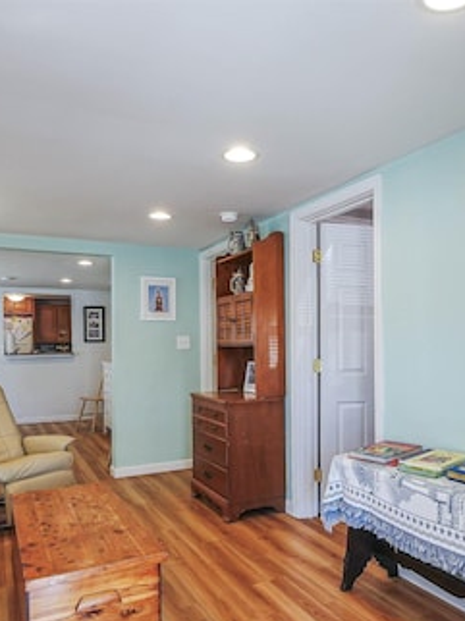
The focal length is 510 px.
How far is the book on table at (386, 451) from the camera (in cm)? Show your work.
Edges: (348, 454), (424, 448)
Real size ≈ 35.9 cm
Size in the image = √((424 - 348)² + (454 - 448)²) = 76 px
Distance from the camera = focal length · real size / size in the image = 510 · 35.9 / 76 = 240.9 cm
